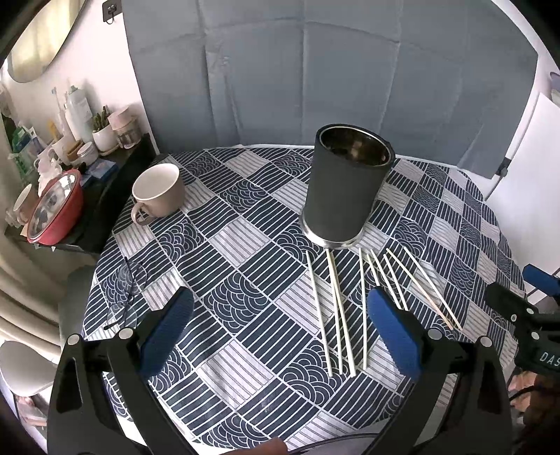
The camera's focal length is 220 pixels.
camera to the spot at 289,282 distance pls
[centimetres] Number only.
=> 31.3
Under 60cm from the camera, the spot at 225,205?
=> Yes.
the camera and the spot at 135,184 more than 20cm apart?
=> Yes.
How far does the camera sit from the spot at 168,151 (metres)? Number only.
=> 0.512
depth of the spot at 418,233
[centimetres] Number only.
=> 36.2
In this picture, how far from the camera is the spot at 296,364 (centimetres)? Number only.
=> 24.0
